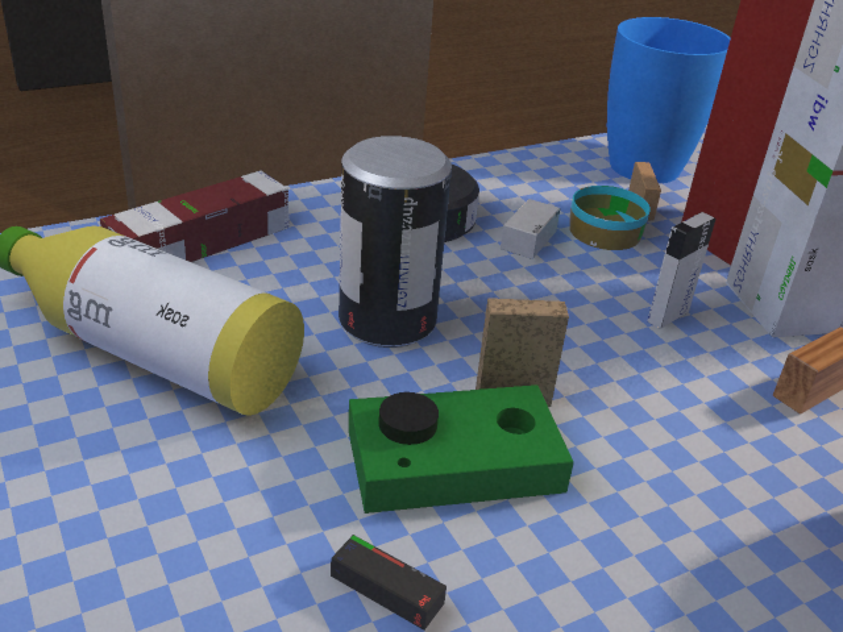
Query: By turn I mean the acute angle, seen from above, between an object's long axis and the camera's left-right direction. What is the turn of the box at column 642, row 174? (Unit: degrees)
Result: 89
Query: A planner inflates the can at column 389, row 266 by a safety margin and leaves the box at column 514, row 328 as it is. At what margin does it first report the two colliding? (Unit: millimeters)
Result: 54
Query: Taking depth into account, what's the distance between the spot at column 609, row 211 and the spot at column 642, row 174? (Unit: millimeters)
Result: 44
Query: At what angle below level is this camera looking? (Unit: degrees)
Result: 35
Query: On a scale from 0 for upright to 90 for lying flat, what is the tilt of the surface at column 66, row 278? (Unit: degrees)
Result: 38
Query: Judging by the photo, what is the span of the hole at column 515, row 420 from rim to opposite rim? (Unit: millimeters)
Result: 22
